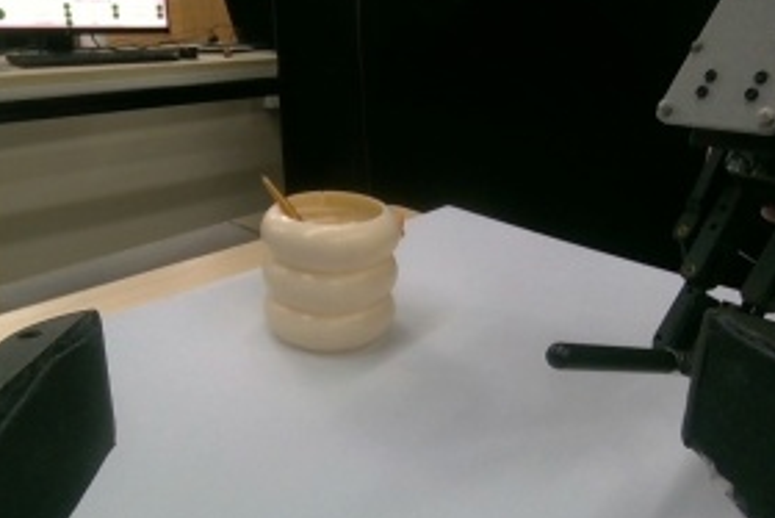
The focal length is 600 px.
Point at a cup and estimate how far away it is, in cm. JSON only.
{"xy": [330, 270], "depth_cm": 41.7}
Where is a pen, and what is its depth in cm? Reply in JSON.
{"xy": [613, 361], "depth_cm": 26.3}
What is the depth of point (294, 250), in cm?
41.6
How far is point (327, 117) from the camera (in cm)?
157.3
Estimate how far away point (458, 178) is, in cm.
135.5
